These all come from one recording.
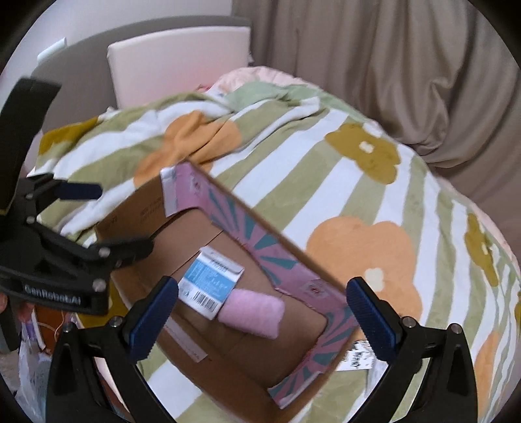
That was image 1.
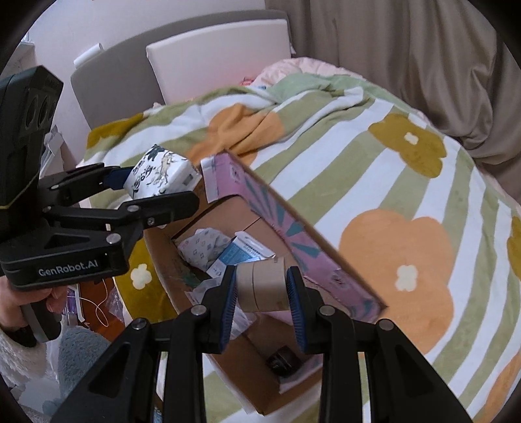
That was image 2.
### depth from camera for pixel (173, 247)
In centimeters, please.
30.5

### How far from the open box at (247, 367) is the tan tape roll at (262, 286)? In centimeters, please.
14.5

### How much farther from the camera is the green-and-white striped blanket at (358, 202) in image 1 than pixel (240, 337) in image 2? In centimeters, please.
15.8

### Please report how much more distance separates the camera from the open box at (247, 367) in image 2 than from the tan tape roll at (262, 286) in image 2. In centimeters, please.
7.3

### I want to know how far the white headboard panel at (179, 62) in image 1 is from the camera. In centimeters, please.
55.5

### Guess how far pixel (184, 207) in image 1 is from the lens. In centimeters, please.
32.1

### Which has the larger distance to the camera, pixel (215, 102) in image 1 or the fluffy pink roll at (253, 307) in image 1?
pixel (215, 102) in image 1

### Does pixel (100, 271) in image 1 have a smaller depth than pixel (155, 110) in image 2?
yes

